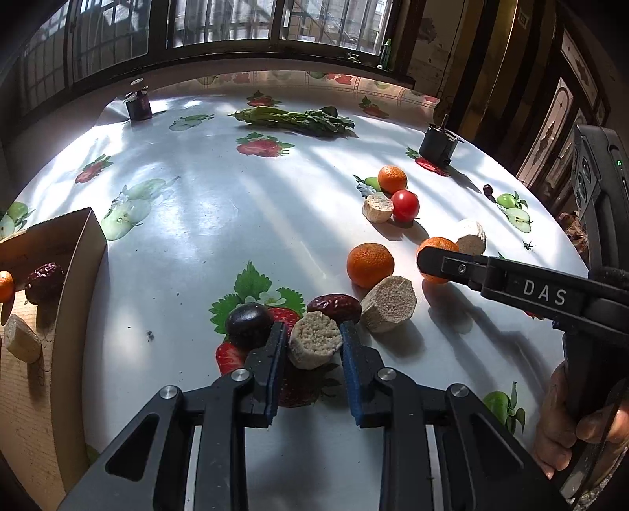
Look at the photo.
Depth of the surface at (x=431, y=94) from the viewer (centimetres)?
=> 103.7 cm.
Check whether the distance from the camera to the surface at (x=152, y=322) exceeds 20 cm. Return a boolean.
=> False
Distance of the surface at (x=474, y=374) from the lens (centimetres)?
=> 13.0 cm.
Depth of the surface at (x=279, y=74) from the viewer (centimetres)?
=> 43.2 cm.
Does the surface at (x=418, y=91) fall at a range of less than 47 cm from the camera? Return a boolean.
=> False
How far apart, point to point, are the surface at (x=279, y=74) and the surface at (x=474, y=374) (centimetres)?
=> 63.4 cm.
